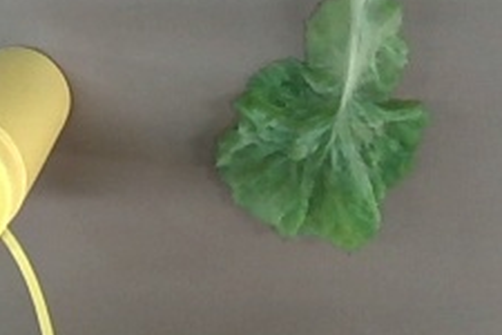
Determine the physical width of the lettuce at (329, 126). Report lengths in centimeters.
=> 13.9 cm.
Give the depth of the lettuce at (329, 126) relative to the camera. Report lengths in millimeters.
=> 513 mm.
